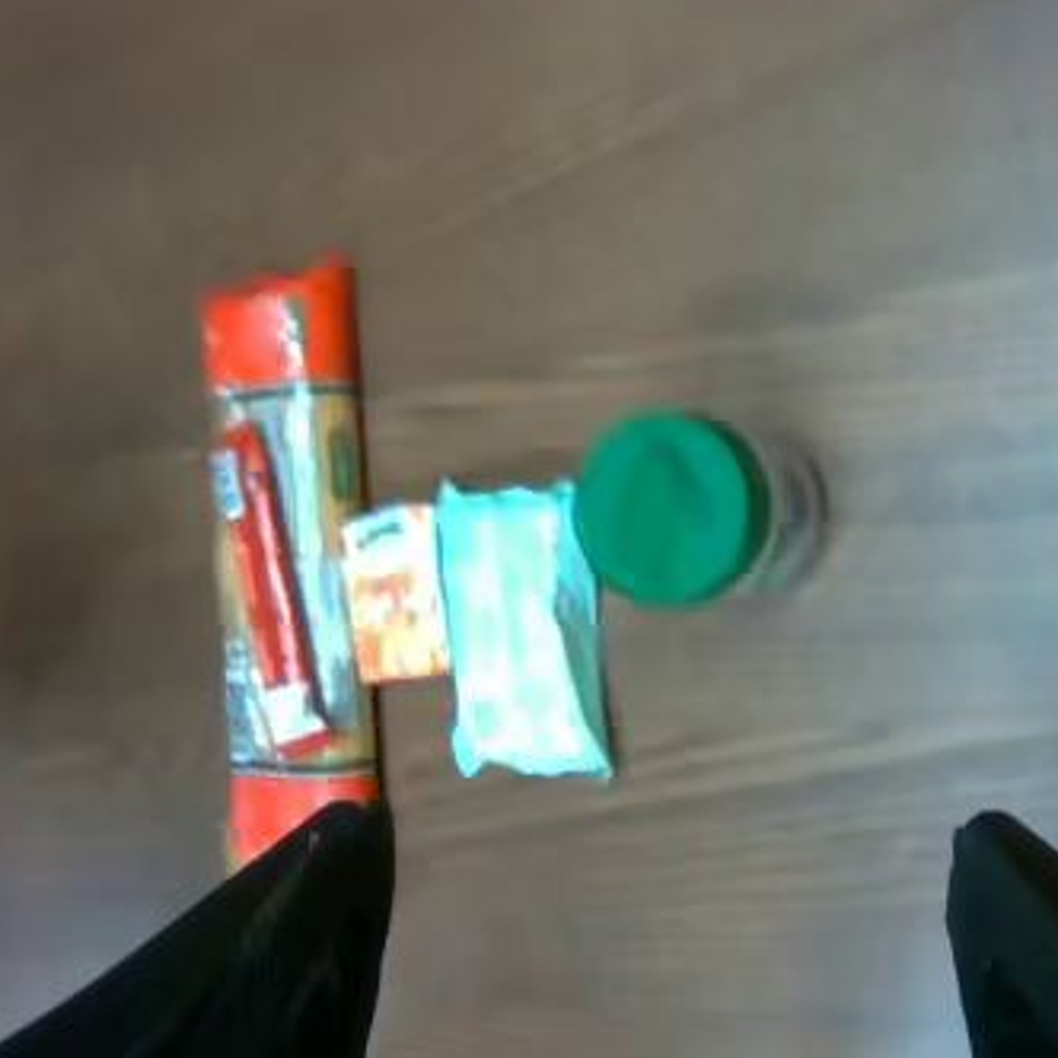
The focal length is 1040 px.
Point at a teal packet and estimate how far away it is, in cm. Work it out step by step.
Pixel: (517, 575)
Edges: (513, 487), (533, 773)
Size in pixels = sqrt((533 - 513)^2 + (773 - 487)^2) = 287 px
Physical size: about 12.4 cm
Depth = focal length * physical size / size in pixels = 1040 * 12.4 / 287 = 44.9 cm
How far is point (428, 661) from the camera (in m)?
0.46
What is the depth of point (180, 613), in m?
0.56
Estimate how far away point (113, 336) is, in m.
0.60
